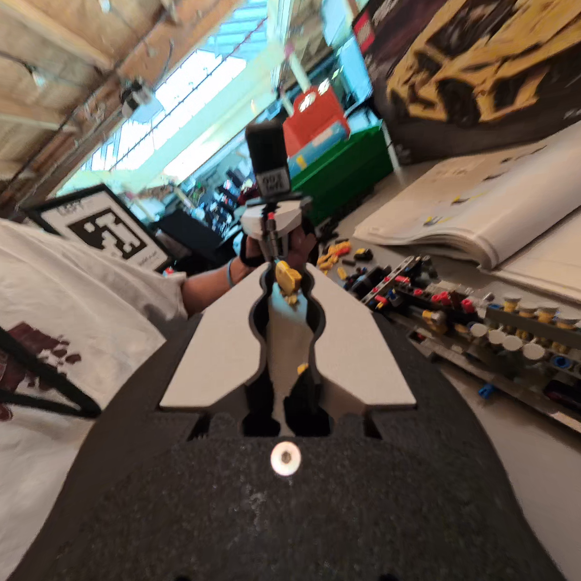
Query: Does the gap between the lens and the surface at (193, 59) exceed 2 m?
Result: yep
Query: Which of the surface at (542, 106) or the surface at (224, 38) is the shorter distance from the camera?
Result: The surface at (542, 106) is closest.
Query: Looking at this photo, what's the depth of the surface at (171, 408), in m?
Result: 0.06 m.
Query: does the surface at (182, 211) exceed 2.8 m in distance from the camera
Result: nope
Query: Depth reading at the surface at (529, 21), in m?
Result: The surface at (529, 21) sits about 0.25 m away.
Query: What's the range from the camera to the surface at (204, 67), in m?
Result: Approximately 4.79 m.
